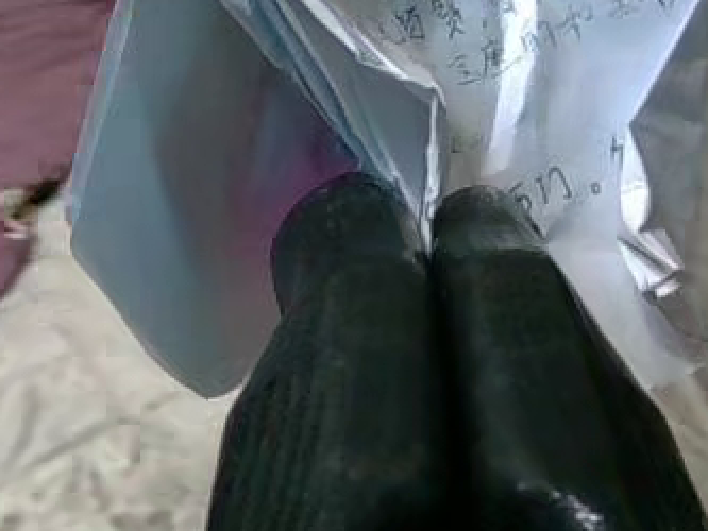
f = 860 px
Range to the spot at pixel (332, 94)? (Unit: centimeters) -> The spot at pixel (332, 94) sits 9.7 cm from the camera.
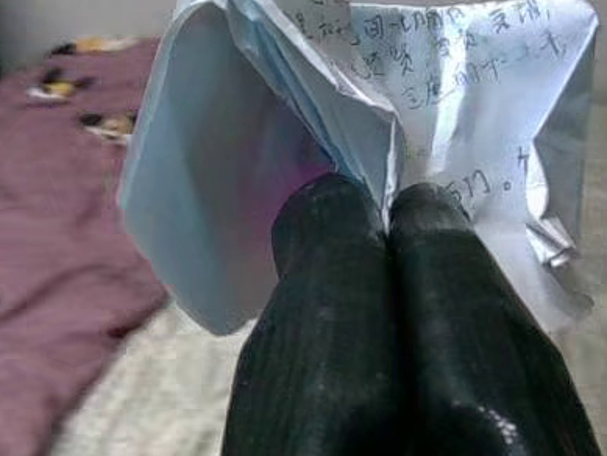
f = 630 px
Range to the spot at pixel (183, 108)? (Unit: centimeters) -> The spot at pixel (183, 108) sits 10.4 cm from the camera.
